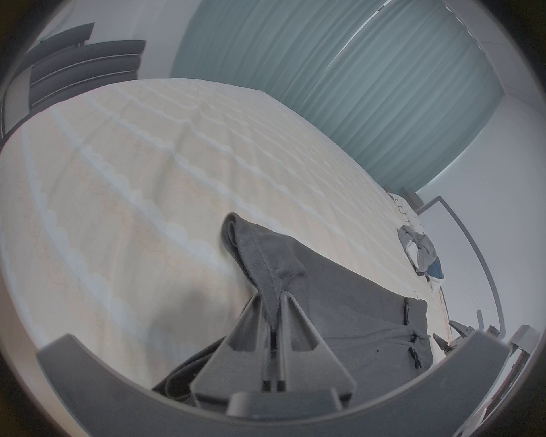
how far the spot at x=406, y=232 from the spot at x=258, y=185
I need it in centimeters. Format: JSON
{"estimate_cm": 73.9}

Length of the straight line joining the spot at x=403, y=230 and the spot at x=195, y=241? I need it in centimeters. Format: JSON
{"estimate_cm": 80.8}

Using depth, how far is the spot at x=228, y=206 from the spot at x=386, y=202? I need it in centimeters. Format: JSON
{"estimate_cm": 105.9}

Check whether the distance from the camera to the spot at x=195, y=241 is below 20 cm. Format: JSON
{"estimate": true}

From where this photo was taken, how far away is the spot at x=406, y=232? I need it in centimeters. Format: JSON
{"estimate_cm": 54.4}

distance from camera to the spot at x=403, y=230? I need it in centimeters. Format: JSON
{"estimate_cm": 55.0}

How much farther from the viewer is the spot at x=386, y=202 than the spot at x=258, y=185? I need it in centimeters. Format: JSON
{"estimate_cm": 62.4}

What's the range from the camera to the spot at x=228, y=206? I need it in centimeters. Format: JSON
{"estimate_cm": 16.0}

